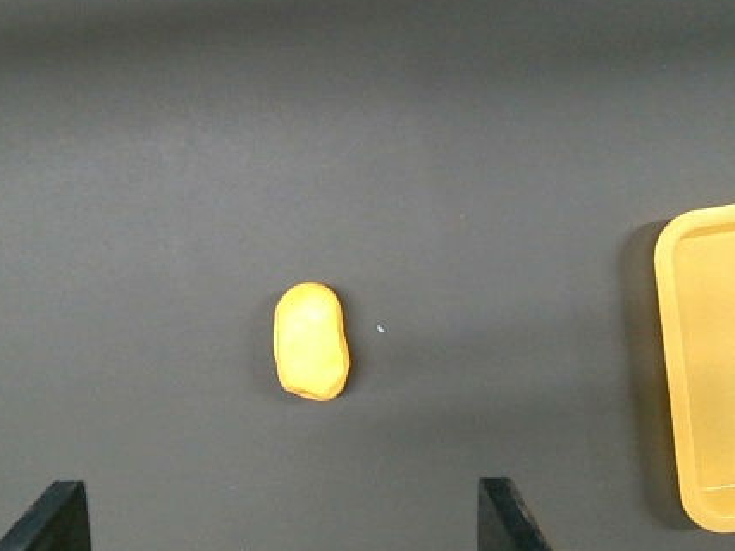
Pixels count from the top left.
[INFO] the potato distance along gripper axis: 13.5 in.
